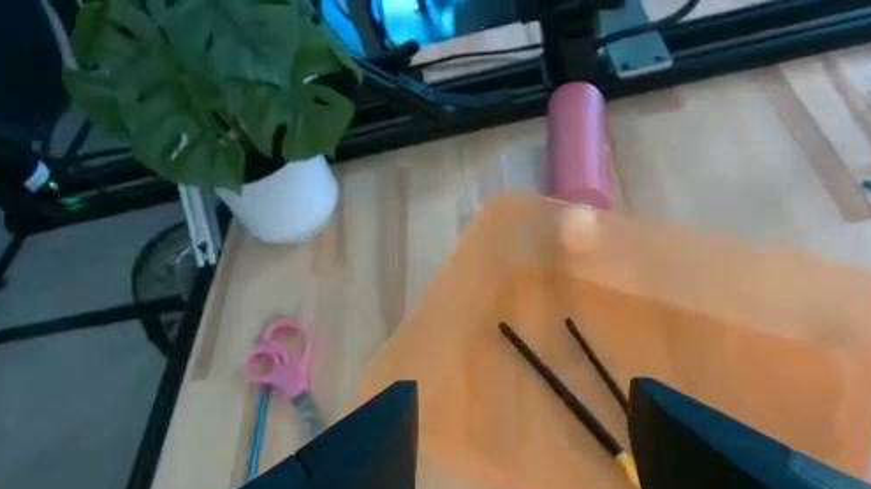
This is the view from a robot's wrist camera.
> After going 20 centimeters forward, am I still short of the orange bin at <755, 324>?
Yes.
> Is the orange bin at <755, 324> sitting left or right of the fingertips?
Right, as far as I can tell.
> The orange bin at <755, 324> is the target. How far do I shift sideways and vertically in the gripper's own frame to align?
It's 16.9 centimeters right and 8.4 centimeters down in the gripper's frame.
